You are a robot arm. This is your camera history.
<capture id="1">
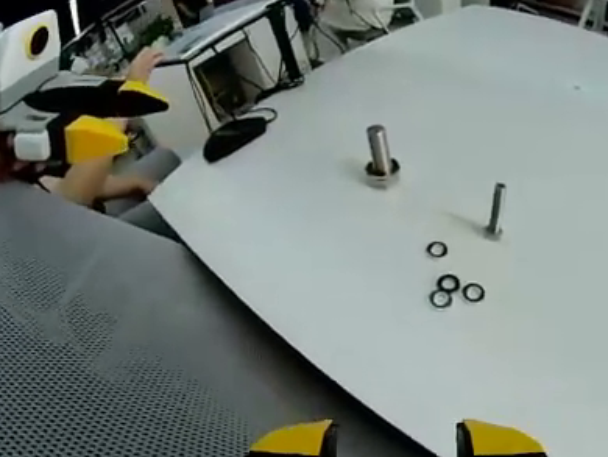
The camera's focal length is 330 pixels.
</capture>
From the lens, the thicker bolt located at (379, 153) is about 12.5 inches away.
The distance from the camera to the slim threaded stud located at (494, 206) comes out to 9.3 inches.
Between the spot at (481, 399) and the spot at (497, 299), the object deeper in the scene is the spot at (497, 299).
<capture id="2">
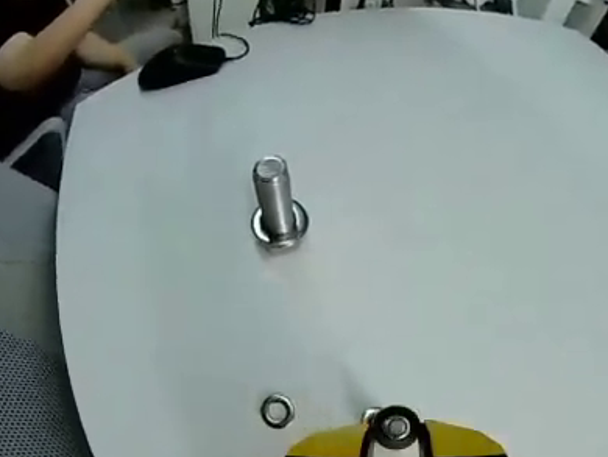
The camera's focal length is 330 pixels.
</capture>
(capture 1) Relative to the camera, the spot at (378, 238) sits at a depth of 11.8 inches.
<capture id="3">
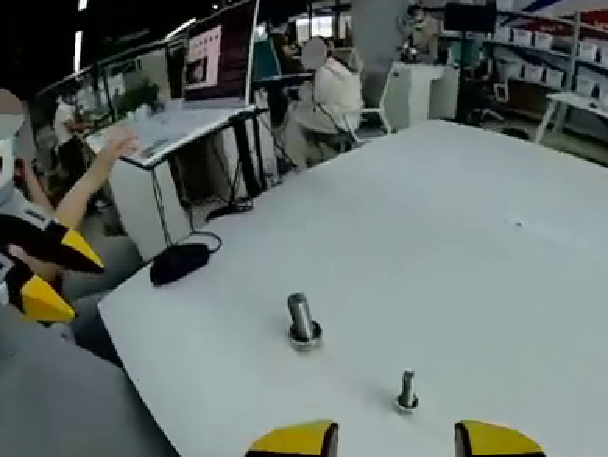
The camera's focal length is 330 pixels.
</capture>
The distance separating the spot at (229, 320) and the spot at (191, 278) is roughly 5.2 inches.
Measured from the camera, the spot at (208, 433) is 10.9 inches away.
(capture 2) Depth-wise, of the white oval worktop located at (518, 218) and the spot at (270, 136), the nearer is the white oval worktop located at (518, 218).
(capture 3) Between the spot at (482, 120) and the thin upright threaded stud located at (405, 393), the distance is 185.8 inches.
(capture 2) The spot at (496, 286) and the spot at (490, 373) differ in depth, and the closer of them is the spot at (490, 373).
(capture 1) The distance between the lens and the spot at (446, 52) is 22.1 inches.
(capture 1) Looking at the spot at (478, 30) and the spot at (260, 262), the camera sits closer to the spot at (260, 262).
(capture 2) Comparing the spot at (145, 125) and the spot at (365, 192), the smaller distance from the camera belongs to the spot at (365, 192).
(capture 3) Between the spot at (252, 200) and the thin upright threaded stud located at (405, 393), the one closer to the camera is the thin upright threaded stud located at (405, 393).
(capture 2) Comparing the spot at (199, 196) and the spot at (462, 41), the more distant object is the spot at (462, 41).
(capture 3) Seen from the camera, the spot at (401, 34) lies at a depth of 178.4 inches.
